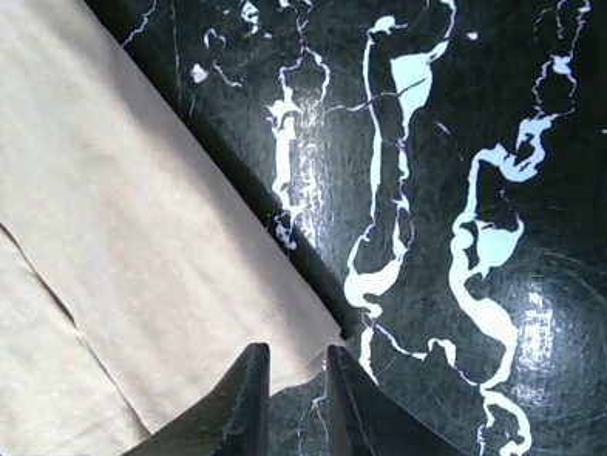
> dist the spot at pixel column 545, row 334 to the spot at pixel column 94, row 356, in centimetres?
20.3
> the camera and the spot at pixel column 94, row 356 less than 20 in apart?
yep
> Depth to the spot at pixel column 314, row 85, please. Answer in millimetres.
216
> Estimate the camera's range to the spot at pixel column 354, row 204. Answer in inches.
8.7
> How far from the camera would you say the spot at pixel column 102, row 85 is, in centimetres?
24.5
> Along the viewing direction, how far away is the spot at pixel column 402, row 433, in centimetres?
8.8
